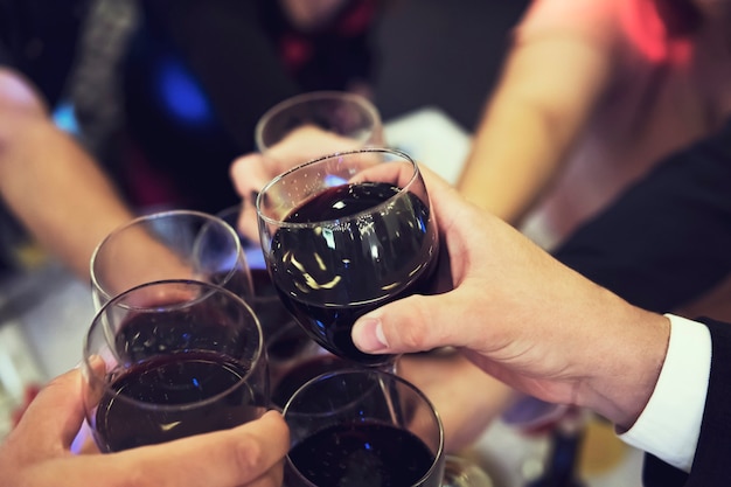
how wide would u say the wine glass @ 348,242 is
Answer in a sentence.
The real width of the wine glass @ 348,242 is roughly 85 mm.

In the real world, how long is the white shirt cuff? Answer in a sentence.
Lengthwise, the white shirt cuff comes in at around 74 mm.

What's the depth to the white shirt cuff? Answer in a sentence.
By my estimate, the white shirt cuff is 590 mm from the camera.

